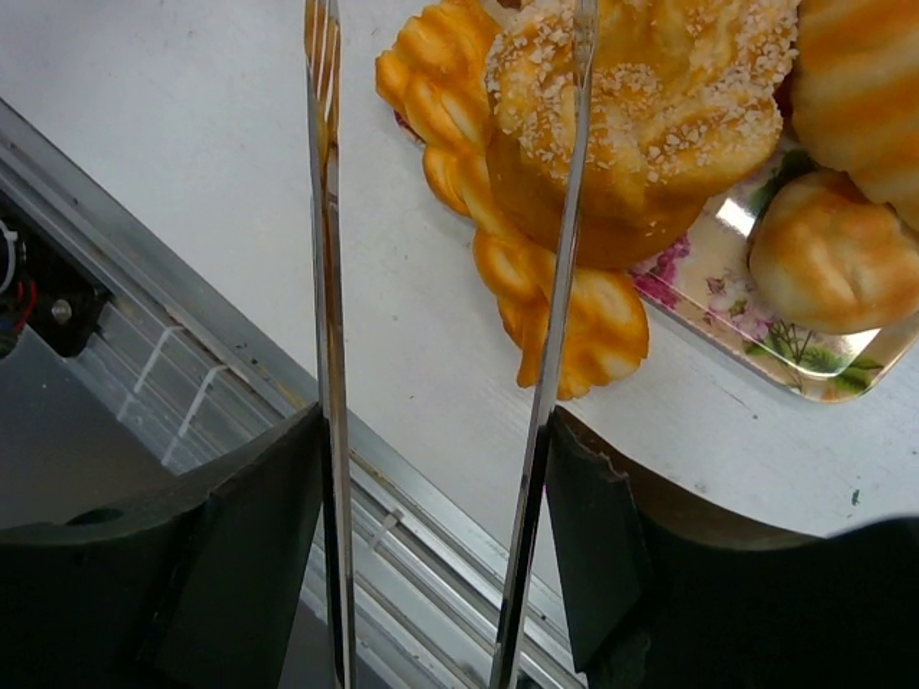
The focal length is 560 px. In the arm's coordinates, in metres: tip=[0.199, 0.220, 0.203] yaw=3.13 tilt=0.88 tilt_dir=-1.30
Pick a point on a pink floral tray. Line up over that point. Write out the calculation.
Pink floral tray: pixel (697, 280)
Going straight down, the gripper lands at: (541, 371)
Error right in the picture ≈ 0.076 m
Error up in the picture ≈ 0.048 m
Picture right, in the arm's axes = (cos(yaw), sin(yaw)) = (cos(3.13), sin(3.13)) = (-1.000, 0.012)
Picture up, in the arm's axes = (-sin(yaw), cos(yaw)) = (-0.012, -1.000)
Move = error right × picture right + error up × picture up = 0.076 × (-1.000, 0.012) + 0.048 × (-0.012, -1.000) = (-0.077, -0.047) m
Target = tip + move = (0.199, 0.220) + (-0.077, -0.047) = (0.122, 0.173) m
Distance to move = √((-0.077)² + (-0.047)²) = 0.090 m
Already lined up (within 0.02 m)? 0.090 ≥ 0.02, so no
